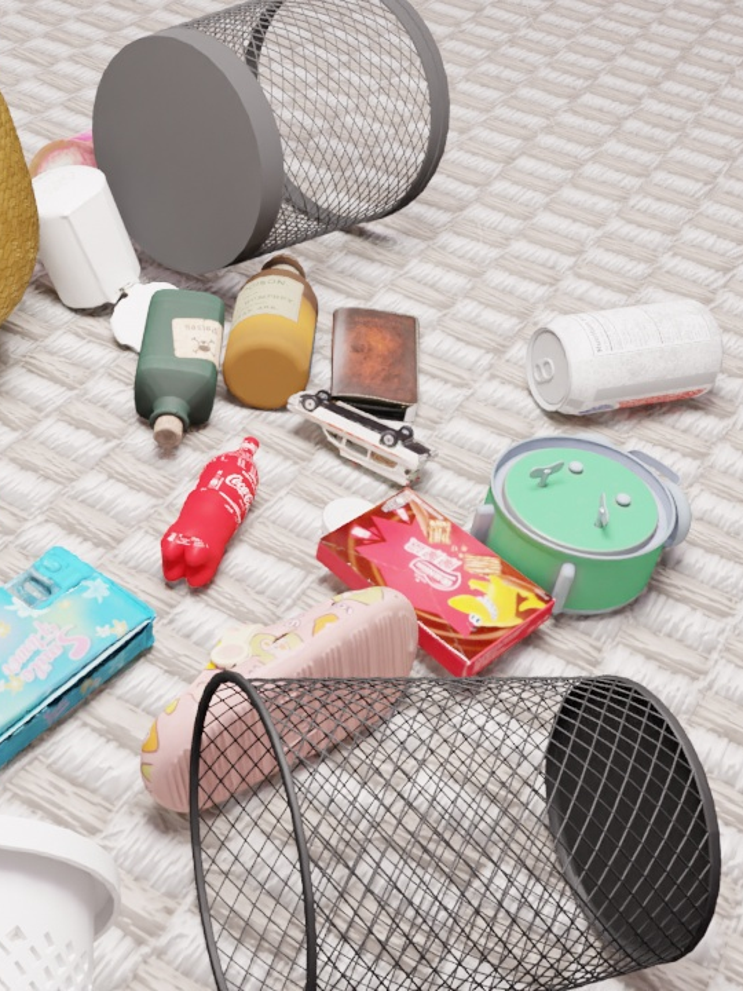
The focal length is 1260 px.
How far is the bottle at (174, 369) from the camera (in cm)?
95.5
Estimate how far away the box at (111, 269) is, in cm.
103.1
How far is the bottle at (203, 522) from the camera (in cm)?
87.1
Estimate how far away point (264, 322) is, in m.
0.980
